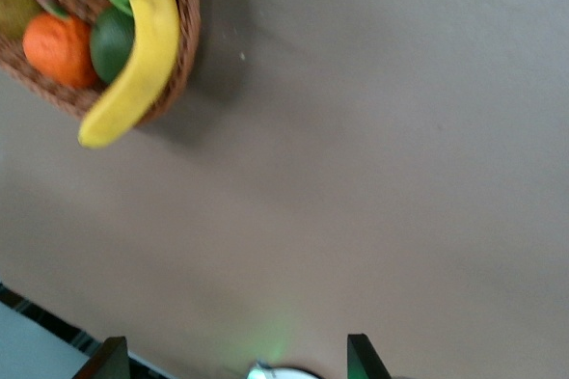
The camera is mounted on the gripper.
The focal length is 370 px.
left-right and up-down from the gripper axis to the long yellow banana @ (123, 102) - left by 11 cm / up by 13 cm
gripper advance to level with the long yellow banana @ (123, 102) - 20 cm
